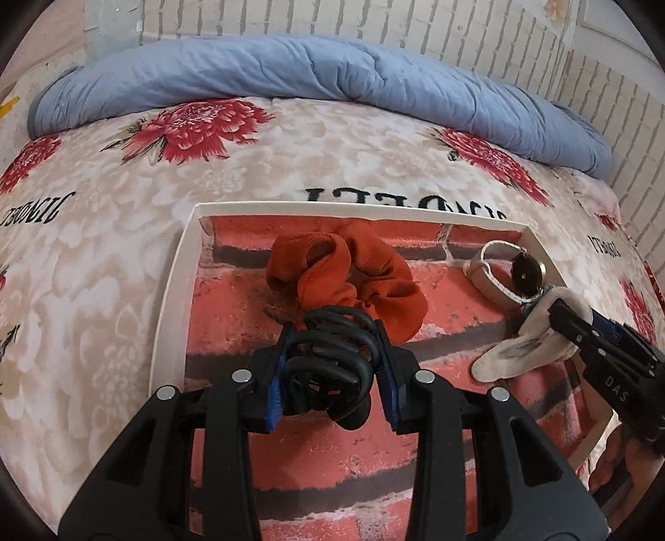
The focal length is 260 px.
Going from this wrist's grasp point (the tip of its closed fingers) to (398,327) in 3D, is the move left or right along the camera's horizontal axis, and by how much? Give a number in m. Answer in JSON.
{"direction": "right", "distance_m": 0.036}

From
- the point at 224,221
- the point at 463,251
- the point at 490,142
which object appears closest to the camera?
the point at 224,221

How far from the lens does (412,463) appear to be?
0.345 ft

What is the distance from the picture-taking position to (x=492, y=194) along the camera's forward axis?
1.032ft

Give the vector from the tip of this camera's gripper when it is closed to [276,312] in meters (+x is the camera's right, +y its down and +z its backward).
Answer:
(-0.034, -0.006, -0.023)

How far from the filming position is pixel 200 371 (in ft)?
0.396

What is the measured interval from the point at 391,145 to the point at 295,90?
0.248m

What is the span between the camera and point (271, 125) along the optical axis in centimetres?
34.0

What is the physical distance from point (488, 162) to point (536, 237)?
277 mm

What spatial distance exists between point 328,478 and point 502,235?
0.268 m

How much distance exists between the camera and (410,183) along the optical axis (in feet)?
0.927

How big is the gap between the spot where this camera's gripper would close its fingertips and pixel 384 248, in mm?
60

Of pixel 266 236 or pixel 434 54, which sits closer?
pixel 266 236

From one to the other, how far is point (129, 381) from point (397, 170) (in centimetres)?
33.5

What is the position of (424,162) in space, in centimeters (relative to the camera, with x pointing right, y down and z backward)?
(13.2, -14.6, -33.2)

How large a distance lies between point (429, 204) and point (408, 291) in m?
0.155

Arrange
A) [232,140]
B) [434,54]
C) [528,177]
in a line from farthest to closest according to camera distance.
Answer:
[434,54]
[528,177]
[232,140]

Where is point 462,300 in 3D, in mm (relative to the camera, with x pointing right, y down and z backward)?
(104, 28, -184)

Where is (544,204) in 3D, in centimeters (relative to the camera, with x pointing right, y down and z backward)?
(40.9, -11.7, -35.9)

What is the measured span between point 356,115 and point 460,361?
431 millimetres

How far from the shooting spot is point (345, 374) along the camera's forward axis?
0.080 metres

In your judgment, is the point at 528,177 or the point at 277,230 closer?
the point at 277,230

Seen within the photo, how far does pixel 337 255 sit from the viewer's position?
0.408 feet

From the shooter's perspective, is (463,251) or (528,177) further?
(528,177)

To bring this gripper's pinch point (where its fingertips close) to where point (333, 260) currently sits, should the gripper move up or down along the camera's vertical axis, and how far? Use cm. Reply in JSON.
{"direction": "up", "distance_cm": 3.7}

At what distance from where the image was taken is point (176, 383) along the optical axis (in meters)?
0.104

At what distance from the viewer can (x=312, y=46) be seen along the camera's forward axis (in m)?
0.384
